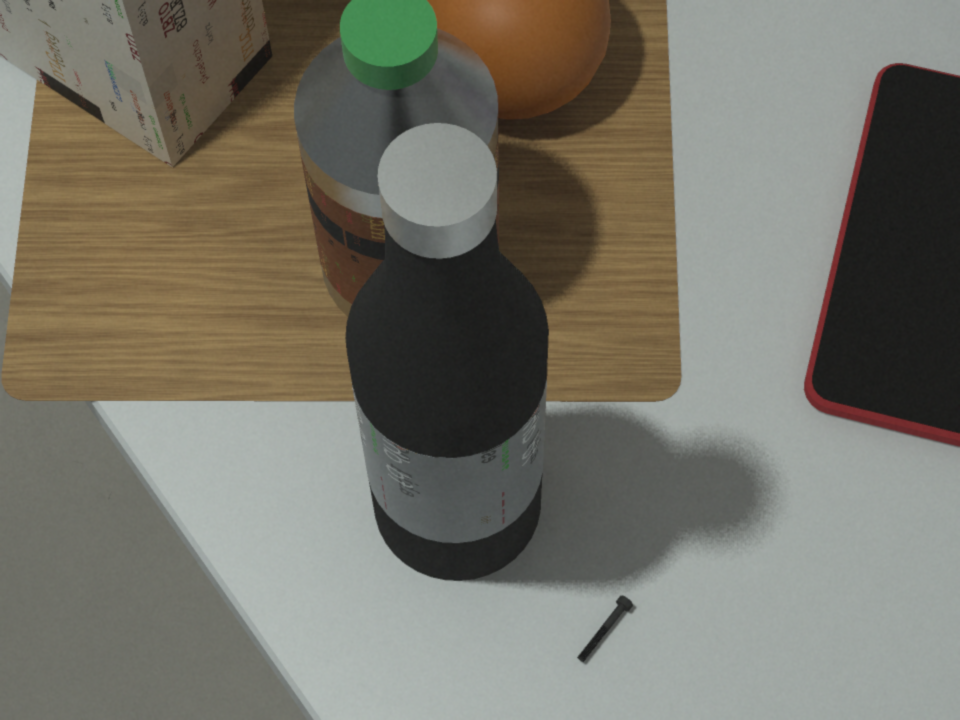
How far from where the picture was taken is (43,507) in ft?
4.614

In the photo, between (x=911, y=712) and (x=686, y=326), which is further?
(x=686, y=326)

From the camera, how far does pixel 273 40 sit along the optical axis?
31.06 inches

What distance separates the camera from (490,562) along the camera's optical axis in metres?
0.683

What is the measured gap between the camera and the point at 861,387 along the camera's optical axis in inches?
28.09

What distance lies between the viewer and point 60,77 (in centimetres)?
76.2

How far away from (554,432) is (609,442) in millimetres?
20

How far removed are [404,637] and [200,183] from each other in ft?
0.653

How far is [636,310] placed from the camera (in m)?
0.736

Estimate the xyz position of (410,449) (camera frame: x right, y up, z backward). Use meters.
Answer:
(-0.021, -0.027, -0.589)

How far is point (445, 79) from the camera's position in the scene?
627 millimetres

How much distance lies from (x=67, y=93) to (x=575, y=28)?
0.203m

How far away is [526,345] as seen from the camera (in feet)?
1.851

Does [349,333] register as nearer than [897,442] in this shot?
Yes

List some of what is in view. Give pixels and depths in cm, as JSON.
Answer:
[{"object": "bolt", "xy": [606, 626], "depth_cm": 68.1}]

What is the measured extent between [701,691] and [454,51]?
0.232 m

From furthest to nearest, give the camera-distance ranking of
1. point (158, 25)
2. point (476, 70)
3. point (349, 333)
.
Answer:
point (158, 25)
point (476, 70)
point (349, 333)

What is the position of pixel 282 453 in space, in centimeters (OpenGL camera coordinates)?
(-7.2, -3.4, -71.4)
